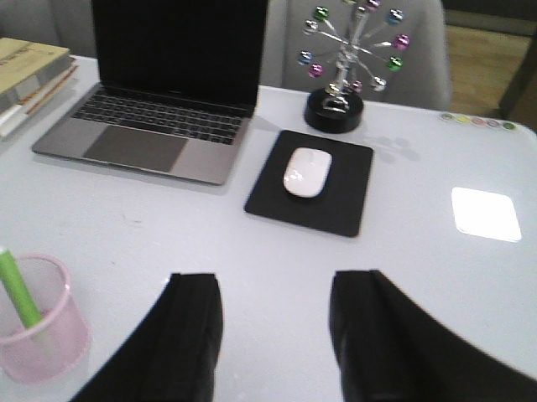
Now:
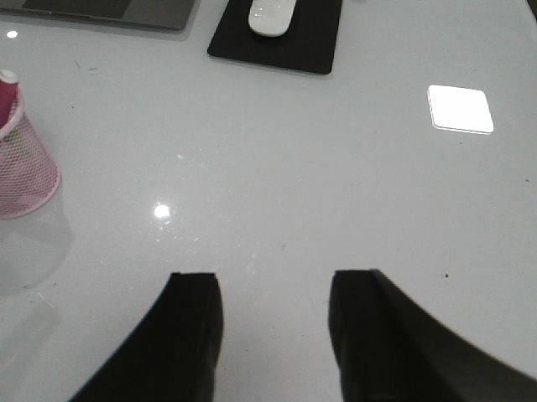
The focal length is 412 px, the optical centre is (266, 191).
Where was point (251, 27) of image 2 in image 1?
[286, 187]
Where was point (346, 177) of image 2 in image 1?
hidden
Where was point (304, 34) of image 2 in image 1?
[335, 196]
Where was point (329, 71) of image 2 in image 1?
[356, 235]
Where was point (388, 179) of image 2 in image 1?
hidden
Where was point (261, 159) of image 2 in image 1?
[286, 334]
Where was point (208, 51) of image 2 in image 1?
[245, 208]
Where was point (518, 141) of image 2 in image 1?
out of view
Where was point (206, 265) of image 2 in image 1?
out of view
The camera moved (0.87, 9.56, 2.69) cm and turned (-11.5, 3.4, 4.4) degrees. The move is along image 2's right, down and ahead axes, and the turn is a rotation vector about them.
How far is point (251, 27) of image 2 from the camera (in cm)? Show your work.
Match in image 1: (286, 187)
Lens distortion: small
With the camera's turn undone = (286, 187) rotated by (11.5, -3.4, -4.4) degrees = (258, 102)
Parallax in y = 102 − 27 = 75 px
Pixels from centre = 102 − 191 = -89 px
Depth = (focal length × move down − pixels from centre × move ahead) / parallax = (412 × 9.56 − (-89) × 2.69) / 75 = (3938.72 − (-239.41)) / 75 = 4178.13 / 75 = 55.7 cm
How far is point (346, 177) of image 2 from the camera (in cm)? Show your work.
Match in image 1: hidden, so can't triangulate
Estimated depth ≈ 43.6 cm
